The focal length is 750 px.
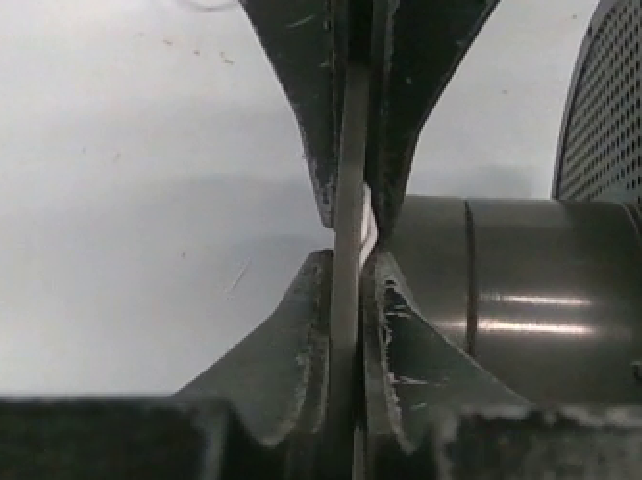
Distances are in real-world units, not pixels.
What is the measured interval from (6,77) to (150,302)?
0.13 m

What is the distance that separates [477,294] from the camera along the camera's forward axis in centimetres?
16.9

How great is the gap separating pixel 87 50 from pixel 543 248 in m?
0.26

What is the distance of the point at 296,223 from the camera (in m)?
0.32

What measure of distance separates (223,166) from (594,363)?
205mm

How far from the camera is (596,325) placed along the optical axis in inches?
6.32

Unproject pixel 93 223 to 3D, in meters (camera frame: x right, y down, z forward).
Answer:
(-0.101, -0.008, 0.340)

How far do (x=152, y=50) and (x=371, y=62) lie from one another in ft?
0.81

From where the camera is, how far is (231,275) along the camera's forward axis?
322 mm

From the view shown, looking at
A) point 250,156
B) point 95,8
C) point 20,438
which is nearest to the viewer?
point 20,438

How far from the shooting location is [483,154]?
30.2 centimetres

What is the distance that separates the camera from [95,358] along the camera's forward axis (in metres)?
0.33

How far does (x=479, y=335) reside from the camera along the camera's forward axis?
166 mm

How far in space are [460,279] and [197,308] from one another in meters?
0.17

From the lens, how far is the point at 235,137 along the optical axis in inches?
12.92

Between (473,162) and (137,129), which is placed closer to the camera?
(473,162)

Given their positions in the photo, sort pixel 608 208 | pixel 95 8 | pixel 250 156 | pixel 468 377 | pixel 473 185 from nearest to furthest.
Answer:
pixel 468 377 → pixel 608 208 → pixel 473 185 → pixel 250 156 → pixel 95 8

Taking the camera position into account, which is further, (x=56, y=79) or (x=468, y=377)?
(x=56, y=79)

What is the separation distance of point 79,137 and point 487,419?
1.109ft

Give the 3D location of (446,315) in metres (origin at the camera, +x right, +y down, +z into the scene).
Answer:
(0.028, 0.017, 0.168)

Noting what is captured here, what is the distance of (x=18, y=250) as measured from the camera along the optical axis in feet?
1.14

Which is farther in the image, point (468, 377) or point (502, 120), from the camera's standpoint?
point (502, 120)

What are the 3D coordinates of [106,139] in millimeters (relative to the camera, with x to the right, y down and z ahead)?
(-97, -46, 343)
